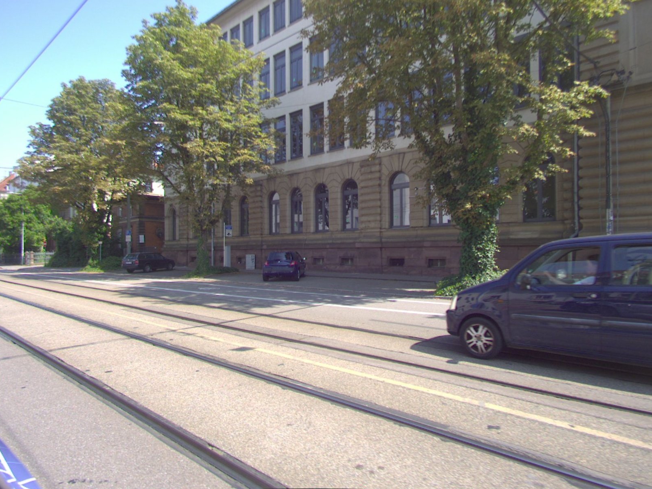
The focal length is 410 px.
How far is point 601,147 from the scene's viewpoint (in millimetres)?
15306

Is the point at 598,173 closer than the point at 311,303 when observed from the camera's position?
No

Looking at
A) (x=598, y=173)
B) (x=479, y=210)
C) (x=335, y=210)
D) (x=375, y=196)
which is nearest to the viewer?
(x=479, y=210)

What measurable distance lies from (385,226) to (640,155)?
1104cm

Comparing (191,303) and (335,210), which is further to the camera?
(335,210)

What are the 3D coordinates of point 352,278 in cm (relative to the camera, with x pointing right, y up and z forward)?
(127, -161, 1981)

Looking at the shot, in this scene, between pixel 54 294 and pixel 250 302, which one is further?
pixel 54 294

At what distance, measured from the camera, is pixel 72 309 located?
948cm

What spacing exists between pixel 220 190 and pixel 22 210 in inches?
1660

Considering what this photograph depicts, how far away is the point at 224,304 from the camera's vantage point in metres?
10.7

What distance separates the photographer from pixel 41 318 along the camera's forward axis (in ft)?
27.4

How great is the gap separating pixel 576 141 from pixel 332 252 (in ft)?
43.1

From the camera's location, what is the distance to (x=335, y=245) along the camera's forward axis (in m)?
23.9

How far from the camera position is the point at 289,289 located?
15035mm

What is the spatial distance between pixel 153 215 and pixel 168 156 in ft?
81.2

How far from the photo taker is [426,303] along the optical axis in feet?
34.6

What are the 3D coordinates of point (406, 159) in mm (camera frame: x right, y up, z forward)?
(4170, 4249, 21089)

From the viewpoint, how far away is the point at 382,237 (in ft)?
72.1

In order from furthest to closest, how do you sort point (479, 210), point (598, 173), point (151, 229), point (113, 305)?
1. point (151, 229)
2. point (598, 173)
3. point (479, 210)
4. point (113, 305)

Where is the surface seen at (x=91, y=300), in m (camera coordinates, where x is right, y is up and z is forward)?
(-6.60, -1.54, 11.30)

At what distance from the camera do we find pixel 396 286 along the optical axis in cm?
1574

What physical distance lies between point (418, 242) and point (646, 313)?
52.8 feet

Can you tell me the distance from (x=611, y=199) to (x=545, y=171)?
3882 millimetres
